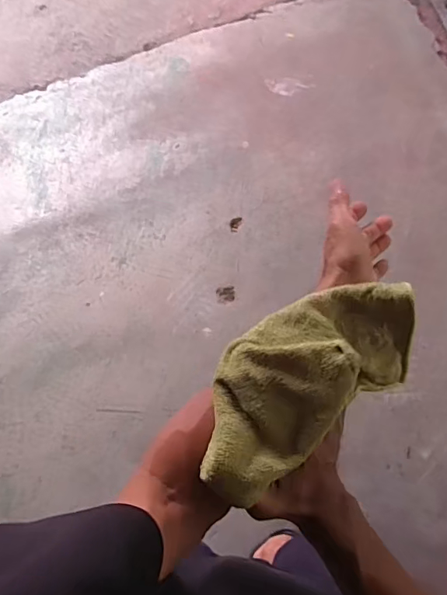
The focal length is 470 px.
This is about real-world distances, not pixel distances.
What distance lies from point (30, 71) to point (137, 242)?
3.668 ft

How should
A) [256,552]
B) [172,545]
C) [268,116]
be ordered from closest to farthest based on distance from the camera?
[172,545] → [256,552] → [268,116]

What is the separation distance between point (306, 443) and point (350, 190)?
158.6 cm

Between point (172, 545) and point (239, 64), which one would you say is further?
point (239, 64)

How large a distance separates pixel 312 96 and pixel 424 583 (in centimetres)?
182.2

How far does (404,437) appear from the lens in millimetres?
1461

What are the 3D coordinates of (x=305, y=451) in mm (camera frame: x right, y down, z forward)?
(64, 119, 360)

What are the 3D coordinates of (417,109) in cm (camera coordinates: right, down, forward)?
(79.7, -77.6, 196.3)

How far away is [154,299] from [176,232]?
286mm

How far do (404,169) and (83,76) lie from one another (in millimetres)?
1500

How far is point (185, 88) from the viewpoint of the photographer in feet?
6.93

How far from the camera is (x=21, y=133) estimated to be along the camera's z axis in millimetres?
2045

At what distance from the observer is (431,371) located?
5.022ft

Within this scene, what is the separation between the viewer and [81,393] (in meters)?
1.55

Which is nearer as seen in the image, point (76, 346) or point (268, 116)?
point (76, 346)

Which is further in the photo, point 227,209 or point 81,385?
point 227,209

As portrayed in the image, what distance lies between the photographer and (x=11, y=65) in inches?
87.92

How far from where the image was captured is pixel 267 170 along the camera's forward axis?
6.172ft

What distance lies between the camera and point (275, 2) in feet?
7.72

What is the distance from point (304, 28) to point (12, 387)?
2.02m

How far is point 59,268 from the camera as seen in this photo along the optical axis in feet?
5.73

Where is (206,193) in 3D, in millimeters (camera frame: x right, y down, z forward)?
(-67, -410, 1858)

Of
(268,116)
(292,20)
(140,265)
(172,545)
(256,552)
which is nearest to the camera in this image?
(172,545)
